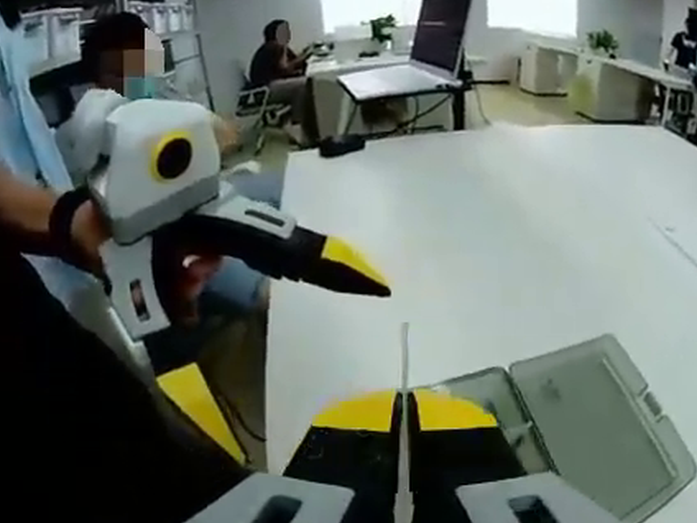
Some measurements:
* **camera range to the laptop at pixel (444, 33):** 75.0 cm
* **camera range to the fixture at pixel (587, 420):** 20.3 cm
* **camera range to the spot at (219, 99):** 407.1 cm
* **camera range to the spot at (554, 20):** 354.9 cm
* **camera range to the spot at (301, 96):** 292.2 cm
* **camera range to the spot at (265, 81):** 304.1 cm
